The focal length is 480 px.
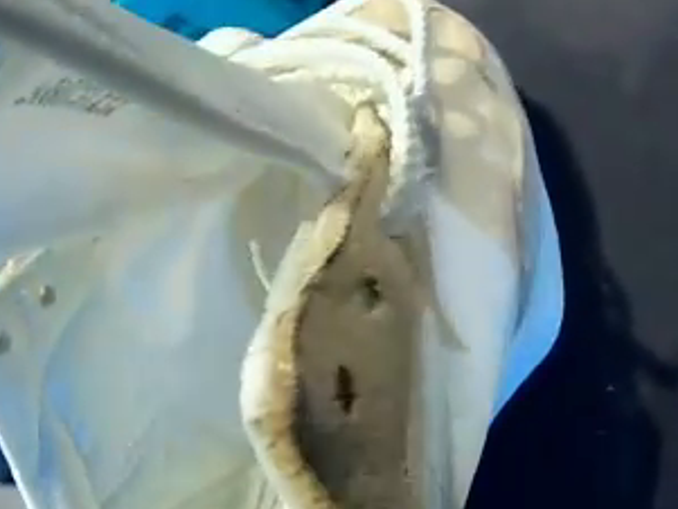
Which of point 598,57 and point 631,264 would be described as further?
point 598,57

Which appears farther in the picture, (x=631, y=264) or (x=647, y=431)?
(x=631, y=264)

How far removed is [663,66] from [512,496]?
0.628ft

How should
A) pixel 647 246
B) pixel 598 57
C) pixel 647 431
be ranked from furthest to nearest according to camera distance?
pixel 598 57 > pixel 647 246 > pixel 647 431

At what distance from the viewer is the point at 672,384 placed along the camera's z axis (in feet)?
0.408

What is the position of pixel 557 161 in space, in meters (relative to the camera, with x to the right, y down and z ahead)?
(0.088, -0.043, 0.181)

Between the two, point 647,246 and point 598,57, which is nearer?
point 647,246

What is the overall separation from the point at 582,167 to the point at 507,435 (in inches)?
4.40

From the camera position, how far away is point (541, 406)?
154 millimetres

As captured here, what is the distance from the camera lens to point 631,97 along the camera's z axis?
16.6 centimetres

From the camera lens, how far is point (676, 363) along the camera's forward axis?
0.412 feet

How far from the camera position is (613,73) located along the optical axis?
0.573 ft

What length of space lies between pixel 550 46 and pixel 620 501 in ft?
0.669

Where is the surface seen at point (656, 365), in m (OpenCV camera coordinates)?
(0.106, 0.033, 0.130)

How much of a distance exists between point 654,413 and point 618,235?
6.7cm

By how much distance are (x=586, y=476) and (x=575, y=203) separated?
104 millimetres

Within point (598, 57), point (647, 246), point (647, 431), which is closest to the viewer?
point (647, 431)

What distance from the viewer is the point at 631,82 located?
16.8cm

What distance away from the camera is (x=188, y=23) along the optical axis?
0.375 metres

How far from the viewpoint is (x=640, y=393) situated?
13.1 centimetres

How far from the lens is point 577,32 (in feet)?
0.636

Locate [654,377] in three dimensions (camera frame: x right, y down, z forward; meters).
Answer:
(0.105, 0.037, 0.130)
